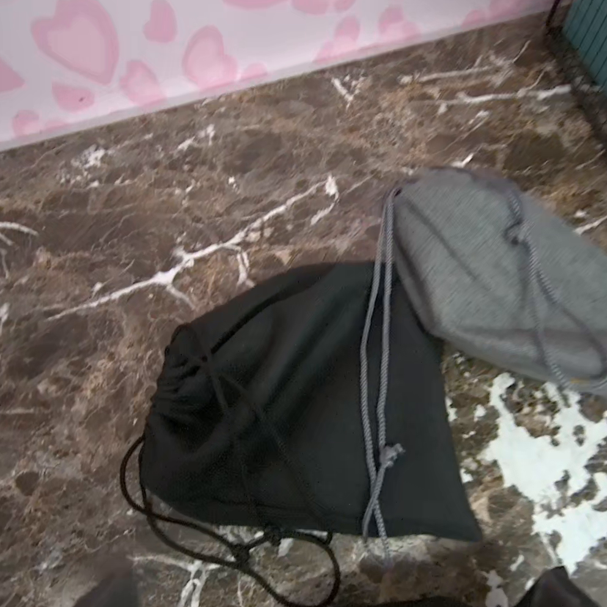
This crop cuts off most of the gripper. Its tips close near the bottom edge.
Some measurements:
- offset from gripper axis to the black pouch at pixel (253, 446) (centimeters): left: 4.4, then down: 5.9
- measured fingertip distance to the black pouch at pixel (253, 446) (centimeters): 14.5
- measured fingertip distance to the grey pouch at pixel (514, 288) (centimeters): 20.2
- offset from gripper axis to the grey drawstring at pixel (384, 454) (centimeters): right: 2.9, then down: 6.1
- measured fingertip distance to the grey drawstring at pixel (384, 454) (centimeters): 13.7
